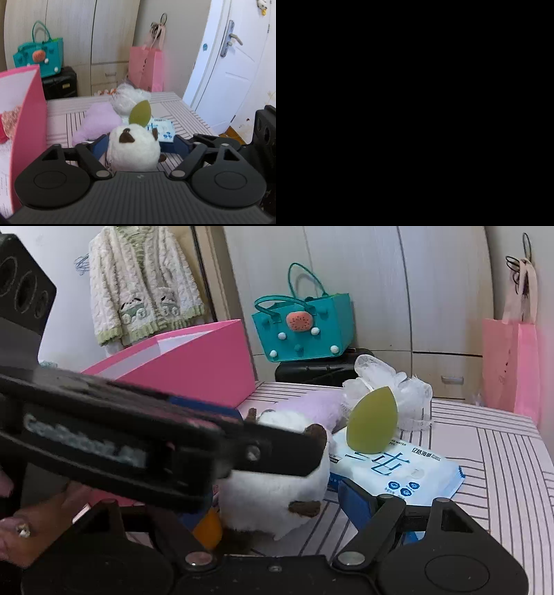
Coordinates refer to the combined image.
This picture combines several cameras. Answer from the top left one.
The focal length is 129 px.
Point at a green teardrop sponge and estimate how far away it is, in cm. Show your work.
Pixel: (140, 114)
Endpoints: (131, 110), (151, 115)
Size in pixels = √((151 − 131)² + (115 − 110)²) = 21 px
Physical size ≈ 4.1 cm
Depth = focal length × physical size ÷ size in pixels = 129 × 4.1 ÷ 21 = 25.2 cm
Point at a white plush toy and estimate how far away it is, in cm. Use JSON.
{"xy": [134, 150], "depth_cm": 14.8}
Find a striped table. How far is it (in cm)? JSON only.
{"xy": [181, 110], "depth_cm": 36.0}
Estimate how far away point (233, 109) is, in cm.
100.8
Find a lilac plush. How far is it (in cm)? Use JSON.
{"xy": [100, 122], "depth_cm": 21.4}
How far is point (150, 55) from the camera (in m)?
0.684
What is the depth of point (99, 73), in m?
1.010
